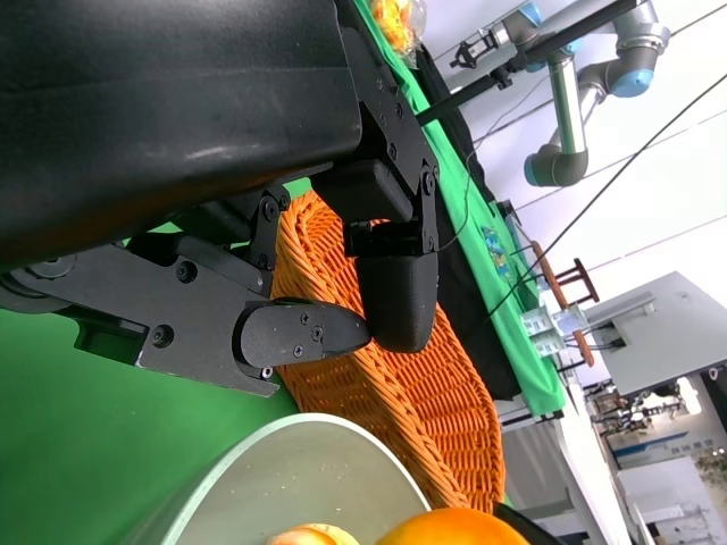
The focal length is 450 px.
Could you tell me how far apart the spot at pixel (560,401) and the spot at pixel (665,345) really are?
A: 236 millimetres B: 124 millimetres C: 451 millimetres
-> C: 451 millimetres
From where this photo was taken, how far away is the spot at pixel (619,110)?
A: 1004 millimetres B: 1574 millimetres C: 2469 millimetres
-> B: 1574 millimetres
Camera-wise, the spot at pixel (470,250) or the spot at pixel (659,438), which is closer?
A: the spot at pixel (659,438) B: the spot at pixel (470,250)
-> B: the spot at pixel (470,250)
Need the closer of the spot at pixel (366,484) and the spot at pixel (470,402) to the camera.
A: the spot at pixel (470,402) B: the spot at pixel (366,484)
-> B: the spot at pixel (366,484)
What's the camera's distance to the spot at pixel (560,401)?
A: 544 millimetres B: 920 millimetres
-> B: 920 millimetres
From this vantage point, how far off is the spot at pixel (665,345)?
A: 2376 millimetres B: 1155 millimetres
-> B: 1155 millimetres
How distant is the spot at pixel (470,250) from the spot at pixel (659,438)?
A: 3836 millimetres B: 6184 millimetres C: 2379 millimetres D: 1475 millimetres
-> B: 6184 millimetres
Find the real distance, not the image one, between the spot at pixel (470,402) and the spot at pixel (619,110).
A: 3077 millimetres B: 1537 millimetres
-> B: 1537 millimetres
